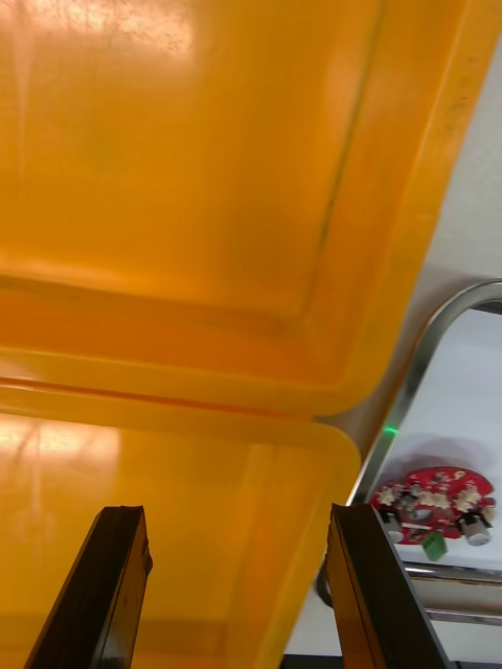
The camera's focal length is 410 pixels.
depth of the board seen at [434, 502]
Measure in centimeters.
27.9 cm
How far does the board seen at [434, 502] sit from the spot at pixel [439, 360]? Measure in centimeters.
10.4 cm
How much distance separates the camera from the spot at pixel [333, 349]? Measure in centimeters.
18.9 cm
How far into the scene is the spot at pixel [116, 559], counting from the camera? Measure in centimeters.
8.6 cm
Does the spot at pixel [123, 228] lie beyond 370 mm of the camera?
no
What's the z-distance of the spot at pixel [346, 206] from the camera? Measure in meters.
0.198 m
